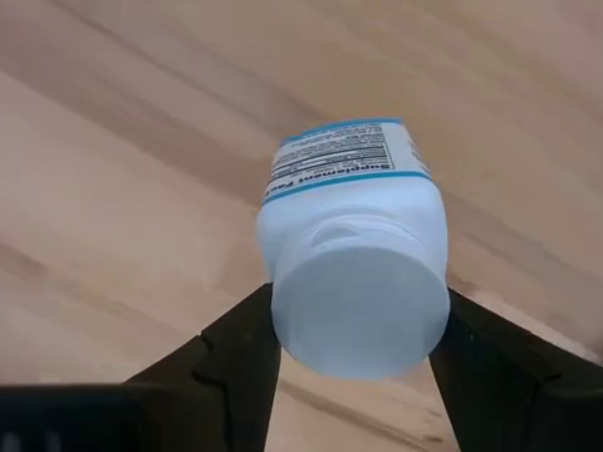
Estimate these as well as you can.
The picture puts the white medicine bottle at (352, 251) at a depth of 0.083m.
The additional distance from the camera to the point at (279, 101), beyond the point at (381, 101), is 0.047m.
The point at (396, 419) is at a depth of 0.311m.
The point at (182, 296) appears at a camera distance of 0.287m.
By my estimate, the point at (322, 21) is 0.177m from the camera.
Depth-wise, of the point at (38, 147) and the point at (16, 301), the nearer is the point at (38, 147).
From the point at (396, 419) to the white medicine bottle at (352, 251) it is 0.278m.
